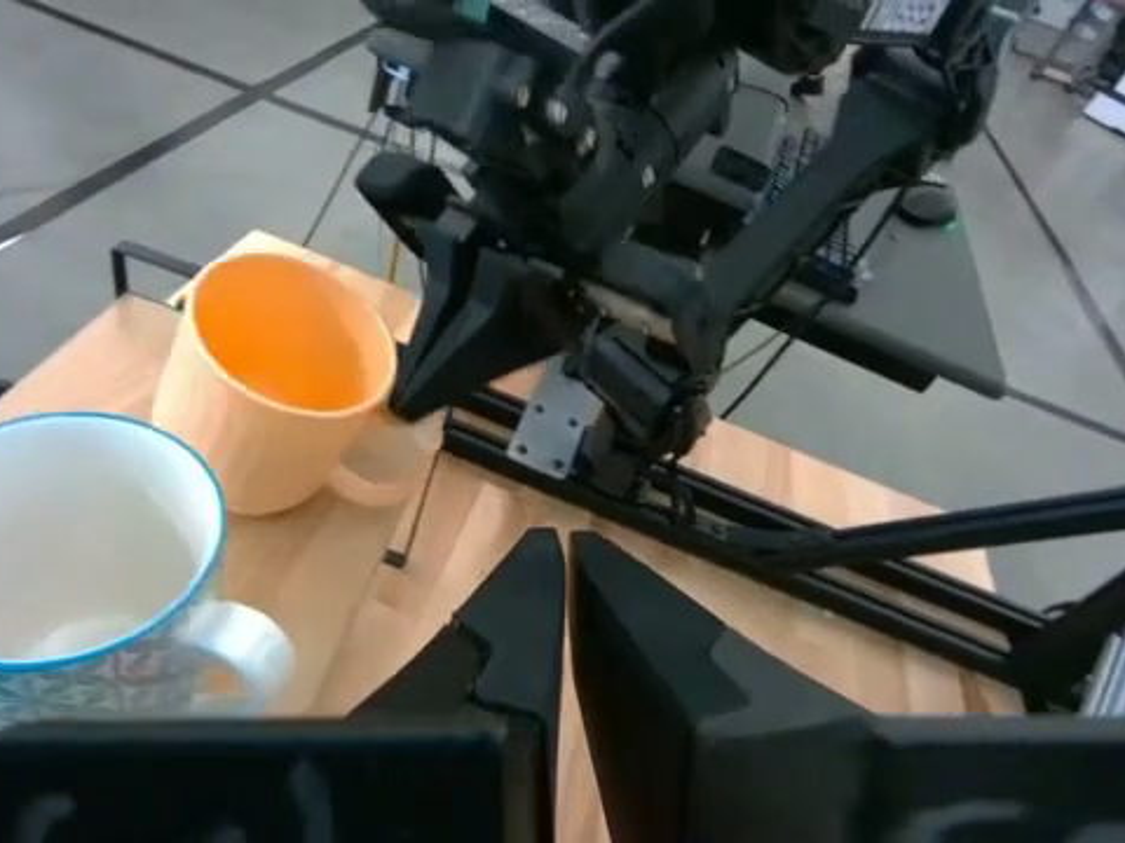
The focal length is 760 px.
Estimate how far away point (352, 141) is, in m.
2.816
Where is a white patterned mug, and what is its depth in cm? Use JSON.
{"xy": [45, 546], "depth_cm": 22.9}
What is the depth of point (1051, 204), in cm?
415.5
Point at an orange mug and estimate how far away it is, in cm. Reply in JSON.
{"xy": [280, 375], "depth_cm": 34.5}
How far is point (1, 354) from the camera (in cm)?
167.9
